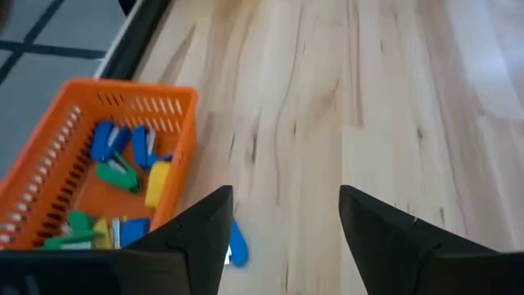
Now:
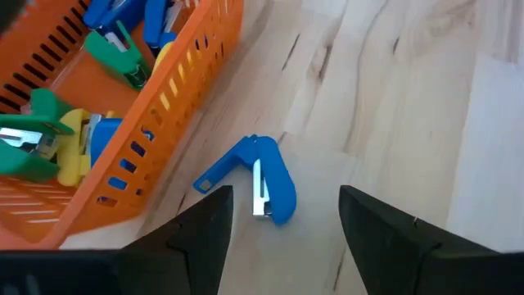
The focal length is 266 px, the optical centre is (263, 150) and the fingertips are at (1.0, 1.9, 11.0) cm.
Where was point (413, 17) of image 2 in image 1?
[302, 108]
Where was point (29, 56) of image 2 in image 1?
[58, 190]
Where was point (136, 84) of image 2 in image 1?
[136, 192]
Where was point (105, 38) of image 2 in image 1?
[109, 166]
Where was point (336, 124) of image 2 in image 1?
[268, 189]
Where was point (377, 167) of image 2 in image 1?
[297, 211]
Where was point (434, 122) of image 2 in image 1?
[325, 176]
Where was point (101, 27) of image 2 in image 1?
[103, 158]
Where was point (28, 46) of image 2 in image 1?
[58, 184]
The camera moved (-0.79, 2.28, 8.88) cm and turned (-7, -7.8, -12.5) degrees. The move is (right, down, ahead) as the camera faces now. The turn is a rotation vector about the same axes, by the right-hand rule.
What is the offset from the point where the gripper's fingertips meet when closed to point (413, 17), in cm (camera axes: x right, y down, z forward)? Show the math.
Match in image 1: (302, 108)
Lens distortion: small
With the camera's turn undone = (302, 108) rotated by (7, 7.8, 12.5) degrees = (354, 86)
Parallax in y = 86 - 17 = 69 px
Pixels from centre = 86 - 150 = -64 px
Depth = (focal length * move down - pixels from centre * move ahead) / parallax = (266 * 2.28 - (-64) * 8.88) / 69 = (606.48 - (-568.32)) / 69 = 1174.8 / 69 = 17.0 cm
Right of the camera: about 9.7 cm
Down from the camera: about -8.6 cm
From the fingertips = (right, down, depth) - fingertips = (9.7, -8.6, 17.0) - (1.0, 1.9, 11.0) = (8.7, -10.5, 6.0) cm
Between the fingers? no
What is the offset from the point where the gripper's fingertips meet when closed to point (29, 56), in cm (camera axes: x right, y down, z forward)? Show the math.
Match in image 1: (58, 190)
Lens distortion: small
With the camera's turn undone = (58, 190) rotated by (7, 7.8, 12.5) degrees = (110, 118)
Parallax in x = 110 - 29 = 81 px
Pixels from centre = 110 - 263 = -153 px
Depth = (focal length * move right - pixels from centre * move ahead) / parallax = (266 * (-0.79) - (-153) * 8.88) / 81 = (-210.14 - (-1358.64)) / 81 = 1148.5 / 81 = 14.2 cm
Right of the camera: about -12.7 cm
Down from the camera: about -5.0 cm
From the fingertips = (right, down, depth) - fingertips = (-12.7, -5.0, 14.2) - (1.0, 1.9, 11.0) = (-13.7, -6.9, 3.2) cm
Between the fingers? no
